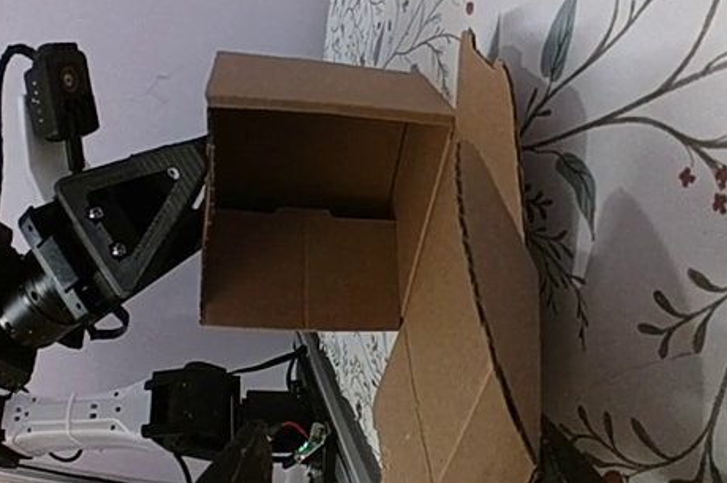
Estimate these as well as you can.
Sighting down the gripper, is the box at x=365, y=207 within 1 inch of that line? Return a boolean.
false
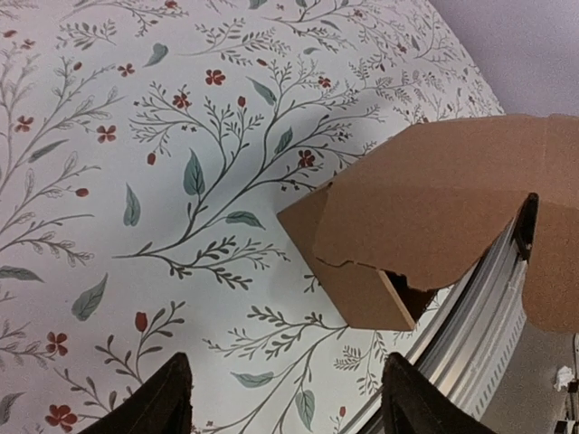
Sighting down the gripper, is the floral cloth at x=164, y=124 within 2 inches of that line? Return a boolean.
false
